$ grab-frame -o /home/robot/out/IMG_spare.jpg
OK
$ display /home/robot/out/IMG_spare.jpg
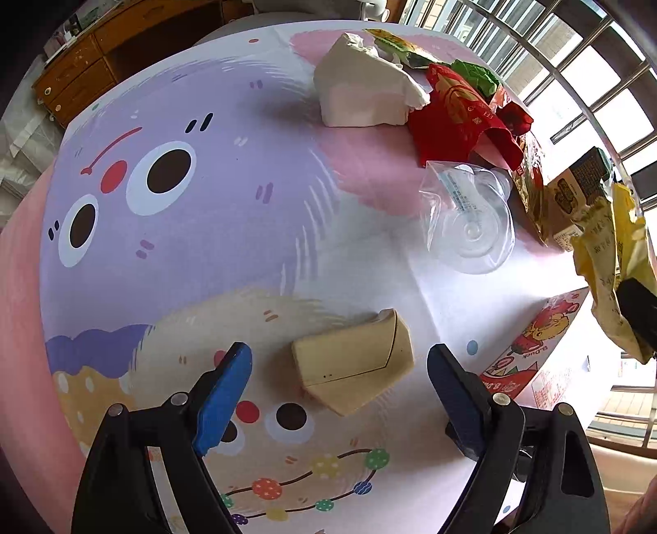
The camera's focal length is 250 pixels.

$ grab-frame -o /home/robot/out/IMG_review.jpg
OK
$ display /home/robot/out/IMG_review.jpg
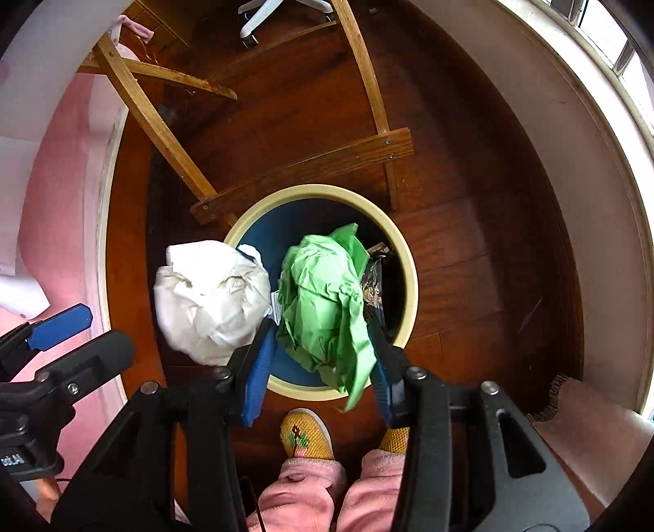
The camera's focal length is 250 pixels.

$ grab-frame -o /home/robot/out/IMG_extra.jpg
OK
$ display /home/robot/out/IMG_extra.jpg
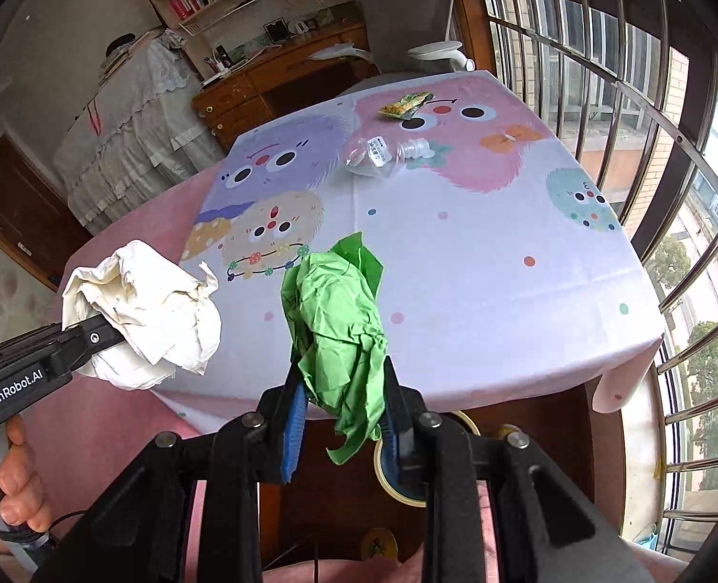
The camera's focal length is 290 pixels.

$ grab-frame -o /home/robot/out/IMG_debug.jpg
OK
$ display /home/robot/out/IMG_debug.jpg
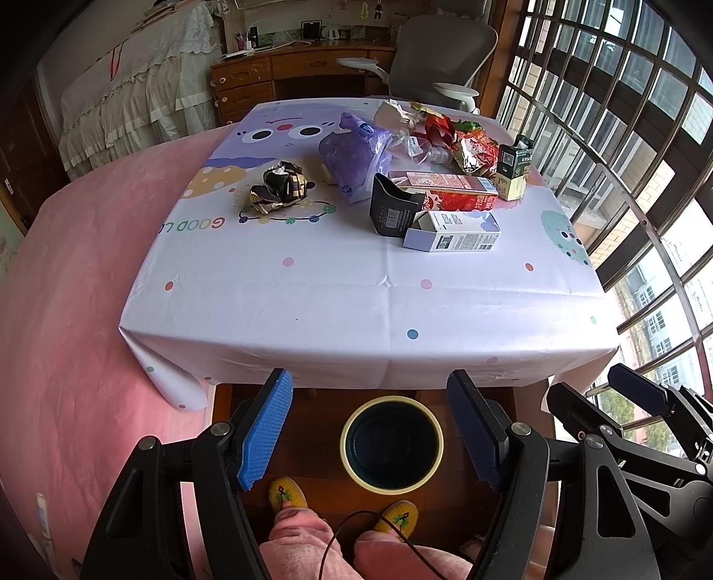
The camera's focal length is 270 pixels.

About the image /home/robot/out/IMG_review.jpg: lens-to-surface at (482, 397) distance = 6.0 centimeters
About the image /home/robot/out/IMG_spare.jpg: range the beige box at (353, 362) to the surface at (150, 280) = 13.7 centimeters
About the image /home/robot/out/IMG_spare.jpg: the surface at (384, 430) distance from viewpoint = 13.8 centimeters
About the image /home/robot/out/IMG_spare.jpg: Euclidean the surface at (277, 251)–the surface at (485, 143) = 16.7 centimeters
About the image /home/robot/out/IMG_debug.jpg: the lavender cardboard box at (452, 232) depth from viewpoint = 28.0 centimeters
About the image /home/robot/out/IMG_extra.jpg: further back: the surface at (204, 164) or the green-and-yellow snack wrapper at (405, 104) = The surface at (204, 164)
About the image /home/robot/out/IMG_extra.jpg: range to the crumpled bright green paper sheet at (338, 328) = 9.6 centimeters
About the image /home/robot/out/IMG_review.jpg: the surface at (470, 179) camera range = 44.3 centimeters
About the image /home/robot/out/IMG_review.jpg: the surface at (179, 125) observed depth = 74.7 centimeters
